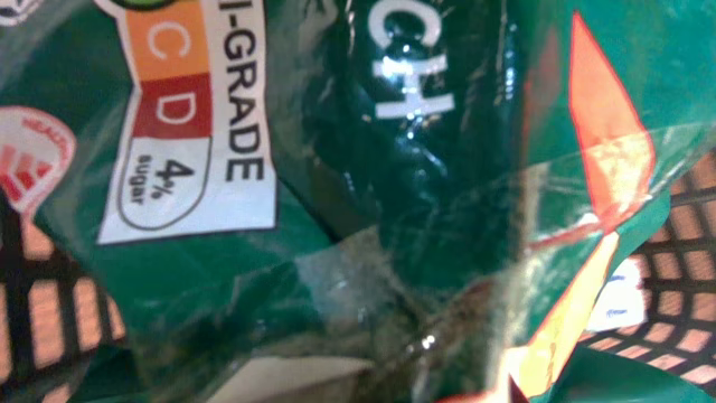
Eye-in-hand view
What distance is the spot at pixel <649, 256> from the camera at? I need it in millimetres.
About 297 mm
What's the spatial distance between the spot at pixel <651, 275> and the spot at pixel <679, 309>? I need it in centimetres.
About 3.0 cm
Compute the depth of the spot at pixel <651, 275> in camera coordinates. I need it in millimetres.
About 297 mm
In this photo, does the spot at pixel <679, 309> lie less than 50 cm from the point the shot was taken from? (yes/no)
Yes
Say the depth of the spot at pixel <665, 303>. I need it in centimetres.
About 28.6 cm
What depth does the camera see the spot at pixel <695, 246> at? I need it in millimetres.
About 268 mm
